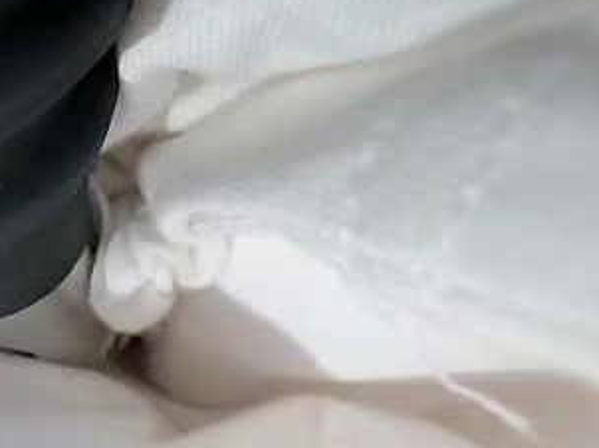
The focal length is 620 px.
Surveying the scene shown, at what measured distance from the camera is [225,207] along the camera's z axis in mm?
74

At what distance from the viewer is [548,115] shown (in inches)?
2.82

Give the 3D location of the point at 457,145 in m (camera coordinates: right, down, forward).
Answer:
(0.016, -0.008, 0.071)

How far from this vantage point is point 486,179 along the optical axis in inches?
2.78

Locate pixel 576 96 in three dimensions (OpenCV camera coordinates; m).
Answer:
(0.026, -0.012, 0.072)

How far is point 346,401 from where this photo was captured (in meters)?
0.09

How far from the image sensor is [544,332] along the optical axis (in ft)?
0.24

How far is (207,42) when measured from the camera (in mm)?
67

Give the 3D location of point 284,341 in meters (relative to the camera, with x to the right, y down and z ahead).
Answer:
(-0.002, 0.017, 0.090)

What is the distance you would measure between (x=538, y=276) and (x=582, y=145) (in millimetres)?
13

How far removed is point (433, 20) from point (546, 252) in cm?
2.6

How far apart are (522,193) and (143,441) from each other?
0.174 ft

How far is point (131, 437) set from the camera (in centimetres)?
7.8

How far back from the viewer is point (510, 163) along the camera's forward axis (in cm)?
7.1

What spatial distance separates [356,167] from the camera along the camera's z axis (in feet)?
0.23
